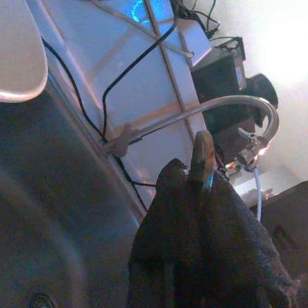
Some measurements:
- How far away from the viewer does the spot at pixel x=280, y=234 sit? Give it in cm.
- The spot at pixel x=280, y=234 sits about 54.1 centimetres away.
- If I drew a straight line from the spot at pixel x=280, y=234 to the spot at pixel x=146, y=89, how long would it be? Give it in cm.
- Around 42.1 centimetres, point to point.
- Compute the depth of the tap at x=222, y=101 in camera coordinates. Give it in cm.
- 50.4 centimetres from the camera.
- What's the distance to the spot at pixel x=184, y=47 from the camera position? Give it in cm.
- Roughly 46.0 centimetres.
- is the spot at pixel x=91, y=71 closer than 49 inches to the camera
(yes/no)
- yes
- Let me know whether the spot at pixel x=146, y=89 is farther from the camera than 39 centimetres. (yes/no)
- yes
